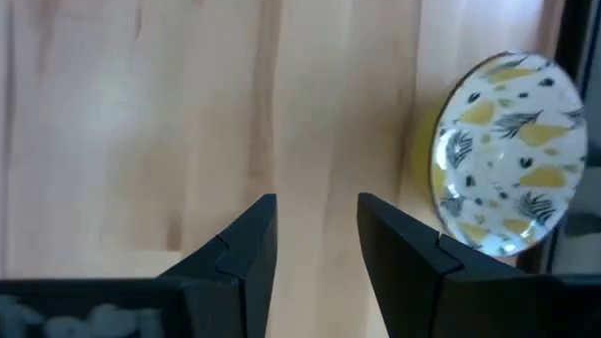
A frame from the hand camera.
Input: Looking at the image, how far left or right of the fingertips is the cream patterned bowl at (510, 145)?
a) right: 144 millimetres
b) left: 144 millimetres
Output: a
